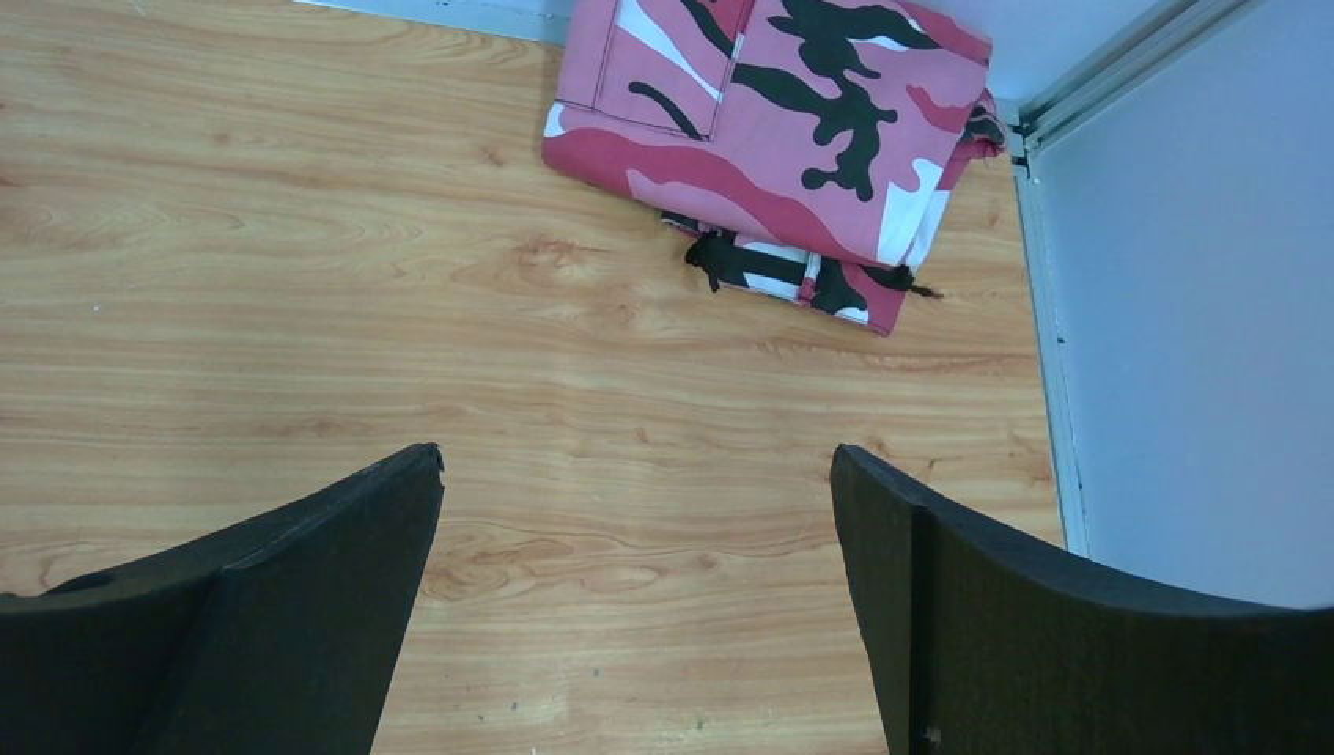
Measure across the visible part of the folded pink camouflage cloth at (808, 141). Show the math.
True size: about 25.8 cm
Opposite edges: (562, 67), (955, 185)
Apparent size = sqrt((955 - 562)^2 + (185 - 67)^2) = 410 px
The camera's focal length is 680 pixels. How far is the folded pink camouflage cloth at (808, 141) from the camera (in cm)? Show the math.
Depth = focal length * true size / apparent size = 680 * 25.8 / 410 = 42.8 cm
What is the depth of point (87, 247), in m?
0.35
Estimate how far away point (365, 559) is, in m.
0.11
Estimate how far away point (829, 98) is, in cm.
39.3
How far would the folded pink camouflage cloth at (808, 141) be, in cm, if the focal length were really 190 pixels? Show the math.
Depth = focal length * true size / apparent size = 190 * 25.8 / 410 = 12.0 cm
